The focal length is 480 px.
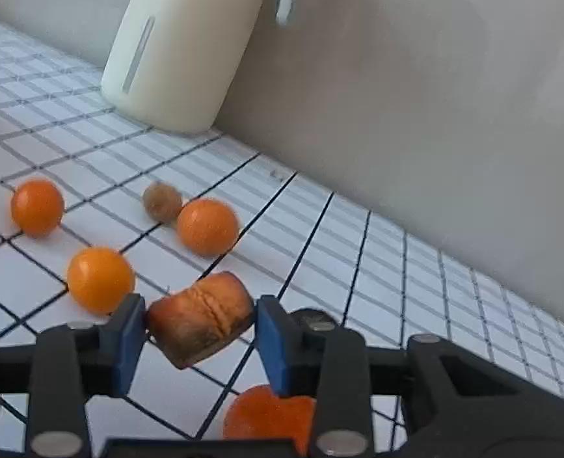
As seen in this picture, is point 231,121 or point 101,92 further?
point 231,121

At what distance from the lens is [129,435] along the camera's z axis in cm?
17.8

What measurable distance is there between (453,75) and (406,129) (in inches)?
3.30

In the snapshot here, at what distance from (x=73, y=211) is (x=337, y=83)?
1.149ft

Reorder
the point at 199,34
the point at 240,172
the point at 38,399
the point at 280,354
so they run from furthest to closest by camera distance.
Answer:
the point at 240,172, the point at 199,34, the point at 280,354, the point at 38,399

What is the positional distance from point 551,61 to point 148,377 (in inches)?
20.56

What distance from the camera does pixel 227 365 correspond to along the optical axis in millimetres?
243

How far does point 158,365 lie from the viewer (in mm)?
220

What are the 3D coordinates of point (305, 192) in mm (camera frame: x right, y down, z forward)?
(25, -38, 515)

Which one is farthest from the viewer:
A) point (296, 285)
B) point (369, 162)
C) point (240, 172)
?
point (369, 162)

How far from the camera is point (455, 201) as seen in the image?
547mm

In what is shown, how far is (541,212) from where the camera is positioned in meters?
0.527

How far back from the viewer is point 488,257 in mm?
558

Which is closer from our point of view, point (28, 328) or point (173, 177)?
point (28, 328)

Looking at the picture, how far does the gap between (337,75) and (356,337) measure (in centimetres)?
47.8

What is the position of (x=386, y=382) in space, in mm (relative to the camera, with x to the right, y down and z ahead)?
(22, 31, 94)

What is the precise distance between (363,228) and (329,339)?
41.4 cm

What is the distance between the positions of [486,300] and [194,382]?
1.228ft

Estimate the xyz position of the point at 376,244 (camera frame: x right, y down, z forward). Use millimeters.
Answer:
(95, 16, 478)

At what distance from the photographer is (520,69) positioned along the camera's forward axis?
1.587ft

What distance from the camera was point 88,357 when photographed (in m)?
0.092

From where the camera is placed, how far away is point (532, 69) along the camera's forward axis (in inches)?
18.90

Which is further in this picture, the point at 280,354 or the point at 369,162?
the point at 369,162
